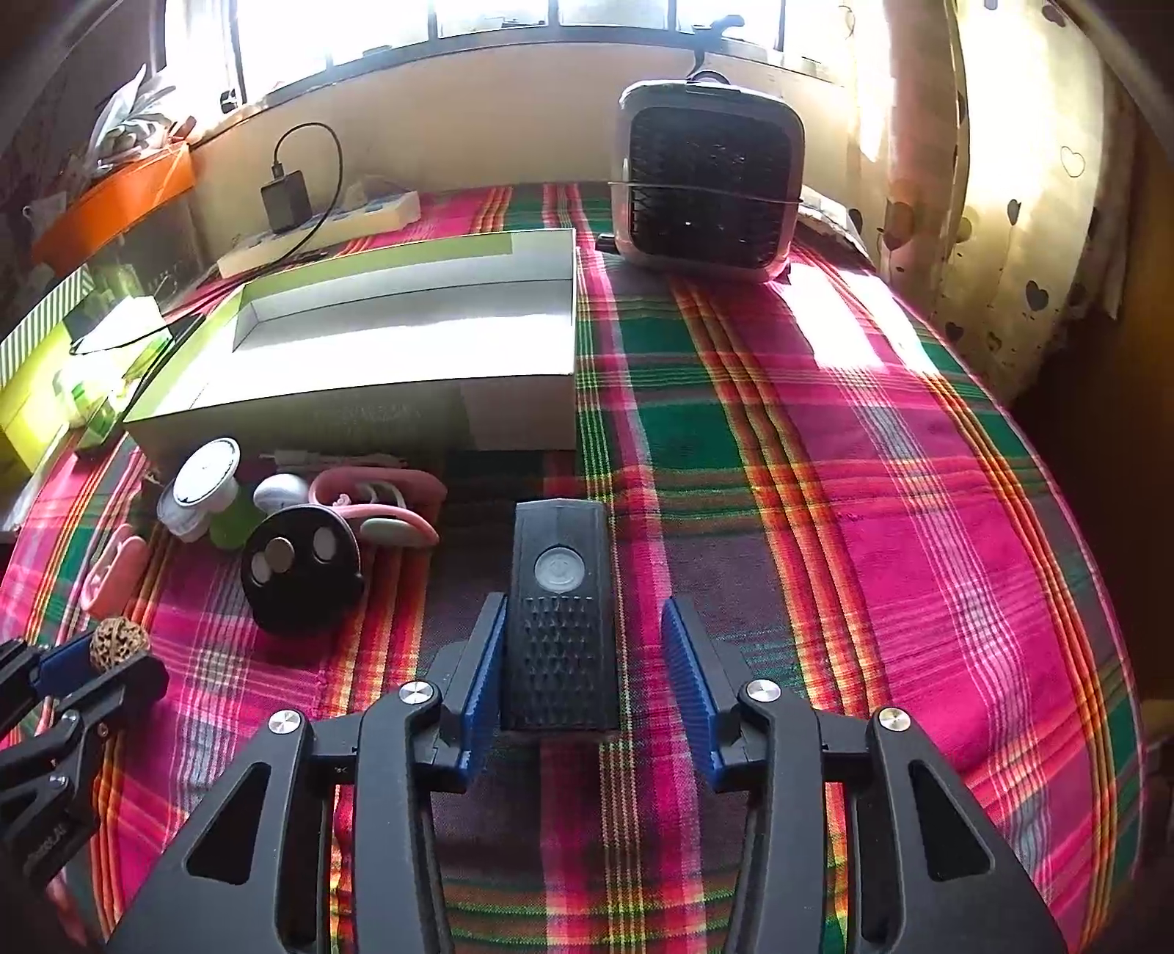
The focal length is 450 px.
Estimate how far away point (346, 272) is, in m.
0.239
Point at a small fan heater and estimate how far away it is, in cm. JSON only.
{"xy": [709, 184], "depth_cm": 21.0}
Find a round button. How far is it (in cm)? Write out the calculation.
Pixel: (560, 569)
Edges: (542, 553), (576, 587)
Size in pixels = √((576 − 542)² + (587 − 553)²) = 48 px
Physical size ≈ 1.3 cm
Distance from the camera = focal length × physical size ÷ size in pixels = 450 × 1.3 ÷ 48 = 12.2 cm
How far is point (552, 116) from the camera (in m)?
0.393
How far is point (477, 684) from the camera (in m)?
0.082
